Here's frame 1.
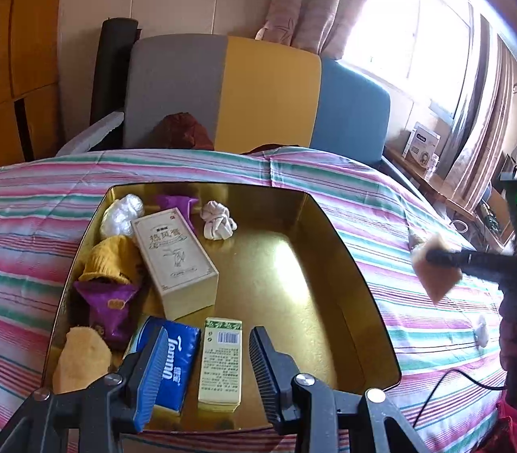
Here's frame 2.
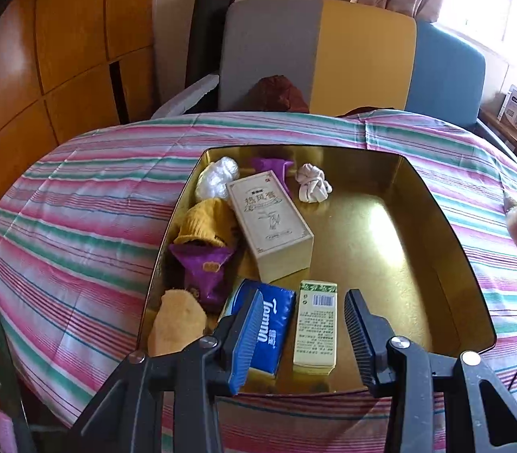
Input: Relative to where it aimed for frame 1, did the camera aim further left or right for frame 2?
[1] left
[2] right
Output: [1]
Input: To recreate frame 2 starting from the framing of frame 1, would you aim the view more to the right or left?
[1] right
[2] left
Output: [2]
